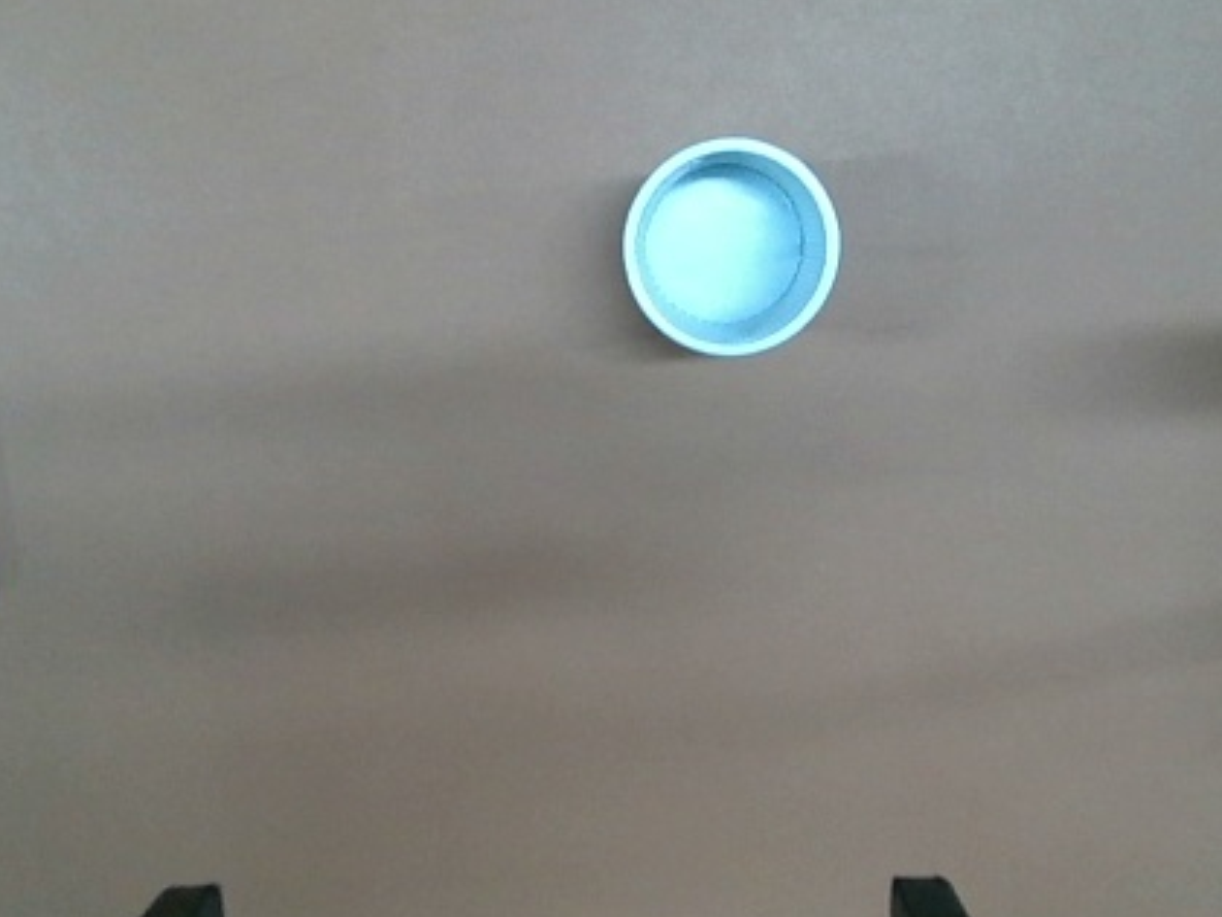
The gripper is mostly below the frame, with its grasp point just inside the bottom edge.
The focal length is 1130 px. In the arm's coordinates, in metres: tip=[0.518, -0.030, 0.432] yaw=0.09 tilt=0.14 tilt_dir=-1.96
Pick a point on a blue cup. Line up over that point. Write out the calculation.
Blue cup: pixel (728, 237)
Going straight down, the gripper lands at: (659, 406)
Gap right in the picture ≈ 0.035 m
Gap up in the picture ≈ 0.086 m
Picture right, in the arm's axes = (cos(yaw), sin(yaw)) = (cos(0.09), sin(0.09)) = (0.996, 0.090)
Picture up, in the arm's axes = (-sin(yaw), cos(yaw)) = (-0.090, 0.996)
Move = gap right × picture right + gap up × picture up = 0.035 × (0.996, 0.090) + 0.086 × (-0.090, 0.996) = (0.027, 0.089) m
Goal = tip + move = (0.518, -0.030) + (0.027, 0.089) = (0.545, 0.059) m
Length of the move = √(0.027² + 0.089²) = 0.093 m
Already lined up (within 0.02 m)? 0.093 ≥ 0.02, so no
